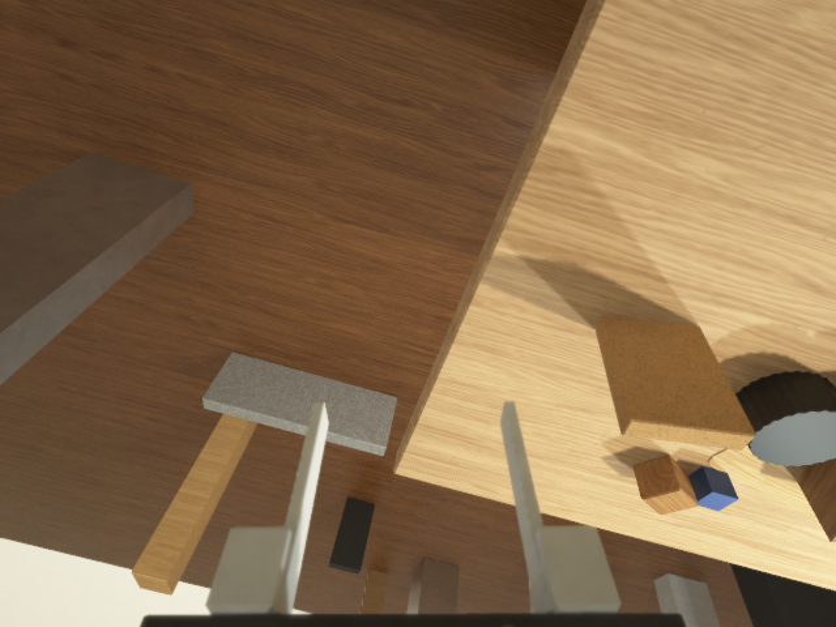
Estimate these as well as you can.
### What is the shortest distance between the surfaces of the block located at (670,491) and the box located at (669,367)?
~12.5 centimetres

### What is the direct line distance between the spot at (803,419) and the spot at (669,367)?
~10.1 centimetres

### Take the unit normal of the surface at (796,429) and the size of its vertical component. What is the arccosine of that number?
~0°

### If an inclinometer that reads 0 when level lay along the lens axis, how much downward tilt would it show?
~49°

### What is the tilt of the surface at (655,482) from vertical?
~0°

